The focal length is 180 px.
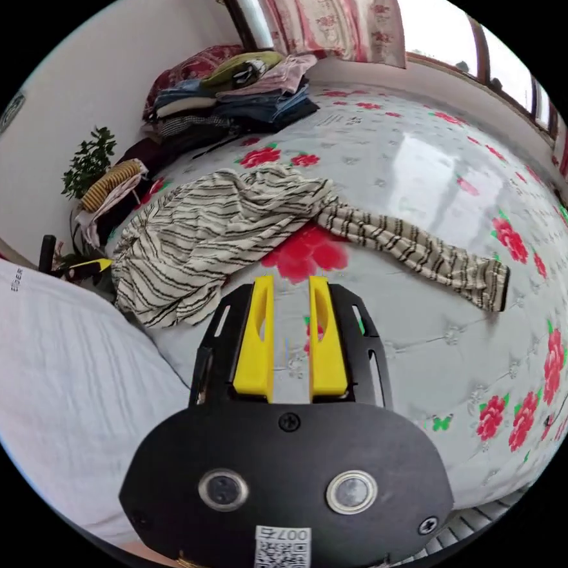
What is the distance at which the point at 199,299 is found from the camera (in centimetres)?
35.6

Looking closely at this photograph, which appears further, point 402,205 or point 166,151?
point 166,151

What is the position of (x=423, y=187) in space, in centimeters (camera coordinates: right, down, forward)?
(40.8, -27.8, 39.3)

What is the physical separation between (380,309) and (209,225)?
1.457ft

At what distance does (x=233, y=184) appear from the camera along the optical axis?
0.471m

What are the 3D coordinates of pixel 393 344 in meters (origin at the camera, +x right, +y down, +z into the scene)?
(0.181, 0.100, 0.259)

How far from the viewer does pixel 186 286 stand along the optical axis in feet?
1.221

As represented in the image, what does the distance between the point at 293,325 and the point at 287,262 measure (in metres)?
0.127

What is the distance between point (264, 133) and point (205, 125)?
1.212 feet

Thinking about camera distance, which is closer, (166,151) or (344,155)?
(344,155)

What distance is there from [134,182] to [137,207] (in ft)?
0.435

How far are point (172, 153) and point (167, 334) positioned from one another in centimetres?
116.3

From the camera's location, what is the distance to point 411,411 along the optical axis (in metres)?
0.204

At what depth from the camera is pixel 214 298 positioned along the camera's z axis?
1.157 feet

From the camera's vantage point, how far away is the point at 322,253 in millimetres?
356

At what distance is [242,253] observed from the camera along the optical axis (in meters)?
0.384

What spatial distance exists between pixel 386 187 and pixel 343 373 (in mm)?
530

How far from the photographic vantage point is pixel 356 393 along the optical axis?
0.182 feet

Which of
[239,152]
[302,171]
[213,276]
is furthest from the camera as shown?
[239,152]

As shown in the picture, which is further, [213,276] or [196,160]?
[196,160]

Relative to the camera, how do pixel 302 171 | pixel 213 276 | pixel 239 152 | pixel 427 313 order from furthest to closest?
pixel 239 152
pixel 302 171
pixel 213 276
pixel 427 313

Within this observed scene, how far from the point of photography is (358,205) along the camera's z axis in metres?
0.400

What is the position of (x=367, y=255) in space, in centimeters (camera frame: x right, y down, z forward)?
(16.5, -5.6, 33.6)
